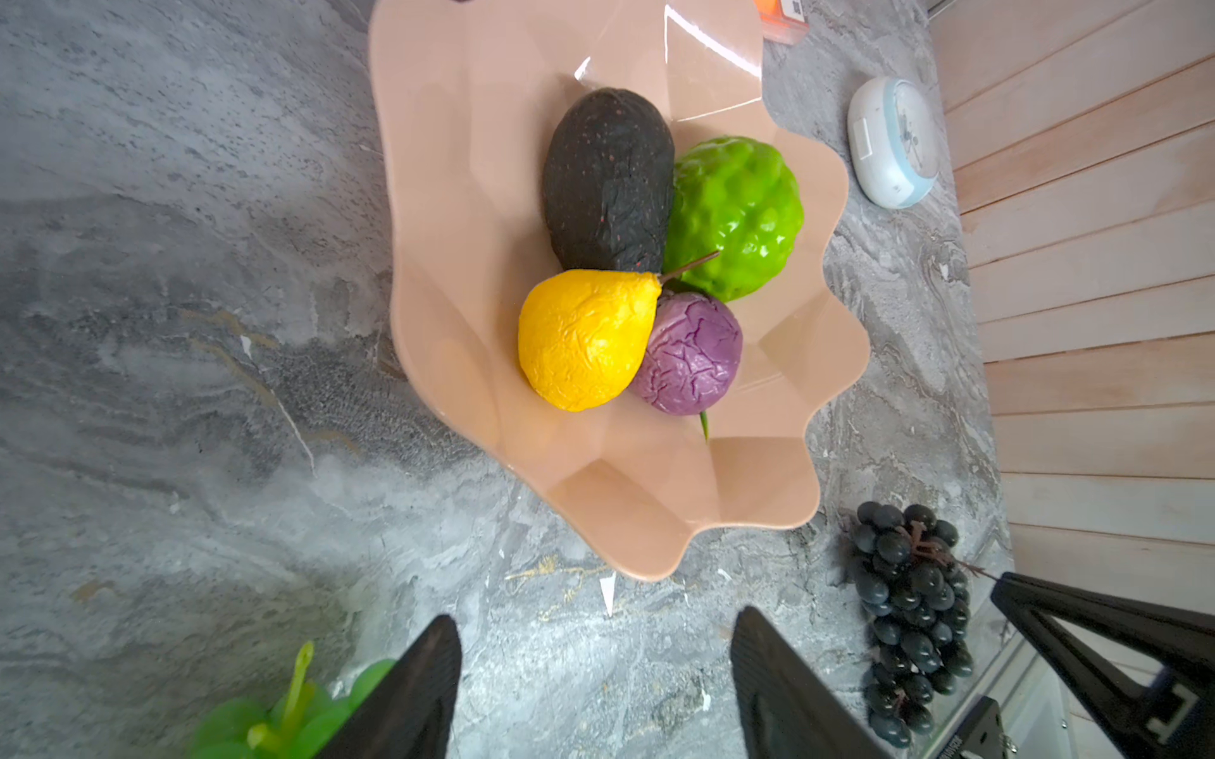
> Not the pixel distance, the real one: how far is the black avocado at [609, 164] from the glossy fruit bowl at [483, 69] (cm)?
~5.8 cm
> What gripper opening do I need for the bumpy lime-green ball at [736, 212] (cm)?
~5.8 cm
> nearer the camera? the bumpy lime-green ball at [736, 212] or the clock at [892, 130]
the bumpy lime-green ball
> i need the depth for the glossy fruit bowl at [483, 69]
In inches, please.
~6.4 in
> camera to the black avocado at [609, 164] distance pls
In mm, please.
~169 mm
